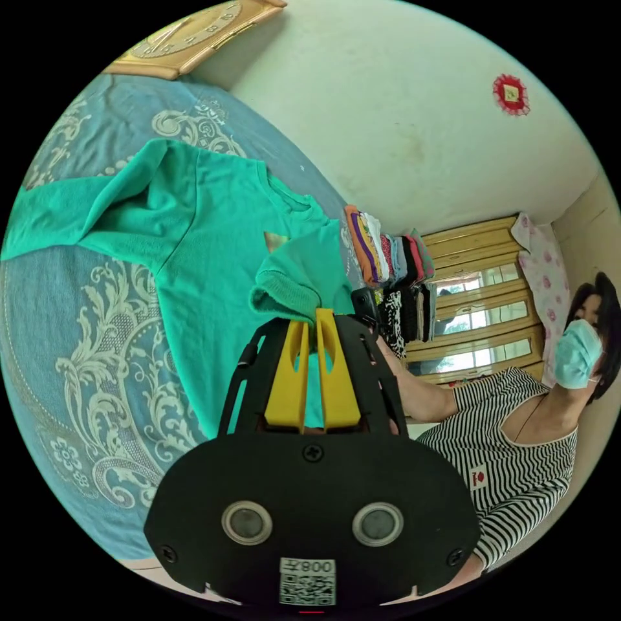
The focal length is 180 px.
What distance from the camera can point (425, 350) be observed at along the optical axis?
184.1 cm

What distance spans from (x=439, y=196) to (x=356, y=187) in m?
0.767

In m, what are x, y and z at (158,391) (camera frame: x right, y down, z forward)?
(-0.196, 0.096, 0.166)

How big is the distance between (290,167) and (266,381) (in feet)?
2.428

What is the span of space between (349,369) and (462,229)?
2429 mm

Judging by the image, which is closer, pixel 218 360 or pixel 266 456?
pixel 266 456

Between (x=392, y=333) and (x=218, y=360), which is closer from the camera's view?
(x=218, y=360)

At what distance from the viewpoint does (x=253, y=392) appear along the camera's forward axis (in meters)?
0.069

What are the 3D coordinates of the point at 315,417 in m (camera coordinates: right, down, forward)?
(0.004, 0.234, 0.379)

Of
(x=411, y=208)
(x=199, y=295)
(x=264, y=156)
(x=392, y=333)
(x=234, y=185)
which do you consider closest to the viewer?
(x=199, y=295)

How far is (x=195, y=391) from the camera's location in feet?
0.657

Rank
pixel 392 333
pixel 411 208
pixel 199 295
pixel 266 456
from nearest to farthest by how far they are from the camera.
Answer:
pixel 266 456 < pixel 199 295 < pixel 392 333 < pixel 411 208

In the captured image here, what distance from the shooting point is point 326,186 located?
82.6cm

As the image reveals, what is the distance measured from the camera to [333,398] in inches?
2.70

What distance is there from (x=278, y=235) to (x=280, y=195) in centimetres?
13.6

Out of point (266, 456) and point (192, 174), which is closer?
point (266, 456)

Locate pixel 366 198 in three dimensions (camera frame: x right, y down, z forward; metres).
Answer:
(0.377, -0.839, 1.125)

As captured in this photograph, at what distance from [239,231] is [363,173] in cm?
98.9

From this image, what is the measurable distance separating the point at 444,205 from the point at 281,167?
154.3 cm

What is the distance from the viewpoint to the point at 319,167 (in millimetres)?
800

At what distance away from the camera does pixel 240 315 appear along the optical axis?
0.950 ft

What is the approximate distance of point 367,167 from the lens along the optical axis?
0.821m

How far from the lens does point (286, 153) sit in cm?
53.0
